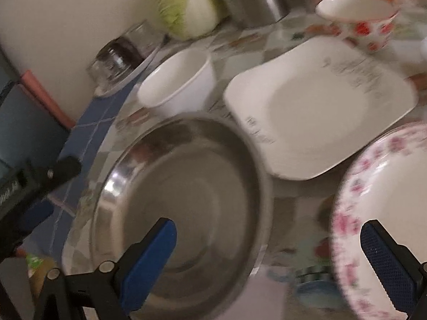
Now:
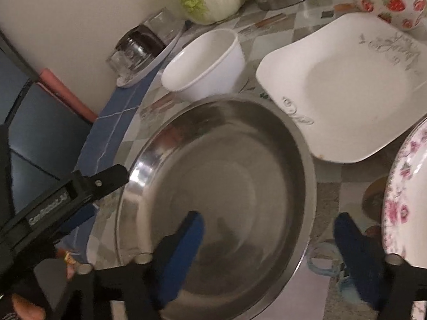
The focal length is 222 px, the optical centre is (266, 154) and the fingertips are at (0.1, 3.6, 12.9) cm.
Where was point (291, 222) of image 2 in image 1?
[251, 233]
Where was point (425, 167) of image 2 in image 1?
[377, 183]
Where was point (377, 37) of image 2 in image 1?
[340, 60]
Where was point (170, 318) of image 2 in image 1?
[141, 318]
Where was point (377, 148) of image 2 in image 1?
[330, 166]
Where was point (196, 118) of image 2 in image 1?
[166, 134]
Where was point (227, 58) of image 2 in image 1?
[199, 77]
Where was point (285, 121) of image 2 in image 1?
[246, 141]
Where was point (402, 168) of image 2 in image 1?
[353, 184]
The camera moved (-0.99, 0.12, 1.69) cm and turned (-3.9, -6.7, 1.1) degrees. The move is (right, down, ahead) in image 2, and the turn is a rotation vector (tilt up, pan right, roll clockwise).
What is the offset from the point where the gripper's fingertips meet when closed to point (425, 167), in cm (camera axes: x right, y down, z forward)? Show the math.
Match in image 1: (377, 183)
Lens distortion: too large to triangulate
Depth ≈ 13.4 cm
Right of the camera ≈ 11.8 cm
Down from the camera ≈ 1.0 cm
Offset = (right, down, depth) - fingertips = (11.8, 1.0, 13.4) - (0.1, 3.6, 12.9) = (11.7, -2.6, 0.5) cm
Between the fingers? no
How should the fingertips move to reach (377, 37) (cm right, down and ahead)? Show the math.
Match in image 1: (340, 60)
Lens distortion: too large to triangulate
Depth ≈ 20.5 cm
Right of the camera ≈ 12.7 cm
Down from the camera ≈ -13.5 cm
Offset = (right, down, depth) - fingertips = (12.7, -13.5, 20.5) - (0.1, 3.6, 12.9) = (12.6, -17.1, 7.6) cm
Between the fingers? no
